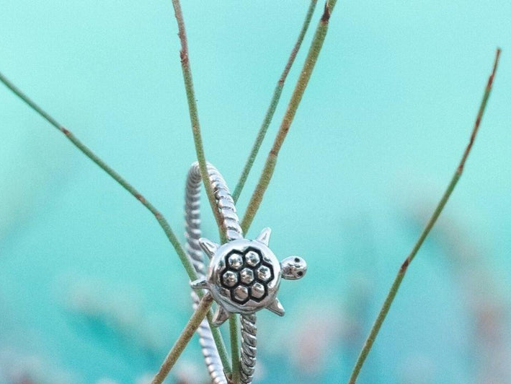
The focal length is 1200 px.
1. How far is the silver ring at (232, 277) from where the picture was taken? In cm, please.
Approximately 11.2 cm.
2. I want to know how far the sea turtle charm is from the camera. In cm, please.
About 11.3 cm from the camera.
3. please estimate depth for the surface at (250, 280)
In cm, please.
The camera is 11.3 cm from the surface at (250, 280).
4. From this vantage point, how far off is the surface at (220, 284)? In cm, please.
Around 11.2 cm.
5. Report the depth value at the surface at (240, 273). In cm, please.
Roughly 11.3 cm.
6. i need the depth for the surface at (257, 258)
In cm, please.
Approximately 11.5 cm.
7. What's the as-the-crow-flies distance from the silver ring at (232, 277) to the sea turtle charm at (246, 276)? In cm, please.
About 0.2 cm.
